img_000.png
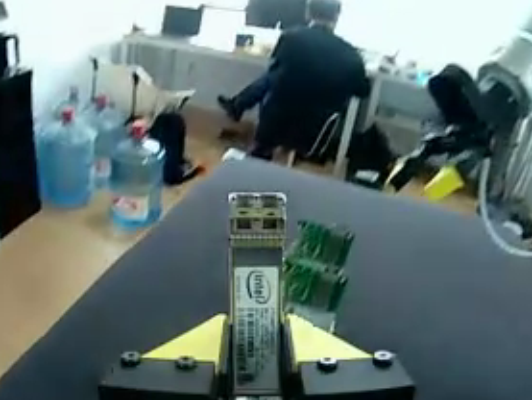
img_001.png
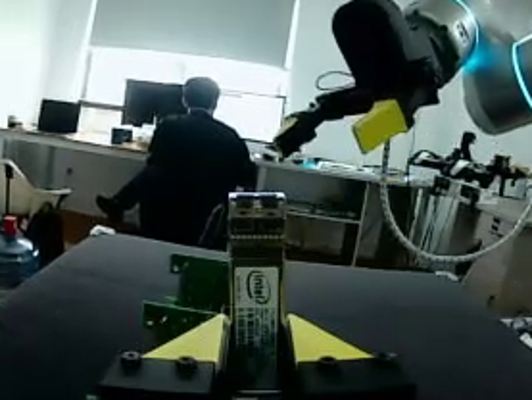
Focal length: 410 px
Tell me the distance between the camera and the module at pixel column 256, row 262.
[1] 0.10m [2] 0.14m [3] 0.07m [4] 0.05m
[1]
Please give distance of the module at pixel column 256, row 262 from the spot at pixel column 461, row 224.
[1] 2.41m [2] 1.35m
[1]
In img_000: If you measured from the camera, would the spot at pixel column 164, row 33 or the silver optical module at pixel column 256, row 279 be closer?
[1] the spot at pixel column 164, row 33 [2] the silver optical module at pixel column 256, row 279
[2]
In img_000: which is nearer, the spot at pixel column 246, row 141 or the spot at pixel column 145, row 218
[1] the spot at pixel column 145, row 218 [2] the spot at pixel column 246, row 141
[1]
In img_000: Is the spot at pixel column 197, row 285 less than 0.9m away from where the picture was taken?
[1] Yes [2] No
[1]
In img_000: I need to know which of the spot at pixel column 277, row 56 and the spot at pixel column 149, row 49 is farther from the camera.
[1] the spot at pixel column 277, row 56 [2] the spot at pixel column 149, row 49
[2]
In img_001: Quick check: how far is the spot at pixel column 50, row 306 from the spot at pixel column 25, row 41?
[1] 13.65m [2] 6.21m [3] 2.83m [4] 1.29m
[3]
